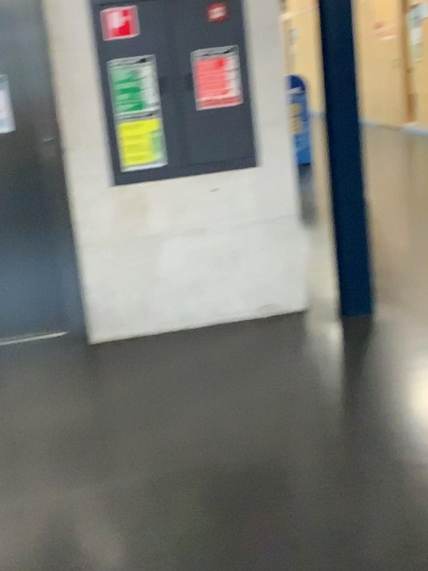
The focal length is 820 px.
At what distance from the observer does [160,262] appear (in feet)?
14.3

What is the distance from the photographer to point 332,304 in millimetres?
4486

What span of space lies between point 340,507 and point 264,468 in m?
0.36

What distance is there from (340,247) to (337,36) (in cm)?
107

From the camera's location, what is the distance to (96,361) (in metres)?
4.07

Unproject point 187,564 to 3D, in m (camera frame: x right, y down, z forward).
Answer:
(-0.08, 0.80, 2.43)

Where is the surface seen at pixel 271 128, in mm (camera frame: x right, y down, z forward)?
(304, -822, 4244)

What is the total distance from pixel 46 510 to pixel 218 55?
7.89ft

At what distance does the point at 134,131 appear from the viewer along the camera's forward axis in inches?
163

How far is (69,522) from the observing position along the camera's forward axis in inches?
106

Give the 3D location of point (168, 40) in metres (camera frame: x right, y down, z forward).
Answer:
(-0.23, -1.24, 4.04)

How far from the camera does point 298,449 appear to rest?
3.01 m

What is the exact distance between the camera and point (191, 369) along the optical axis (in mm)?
3840

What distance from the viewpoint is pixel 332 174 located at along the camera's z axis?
4.22m

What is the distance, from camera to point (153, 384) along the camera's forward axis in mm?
3726
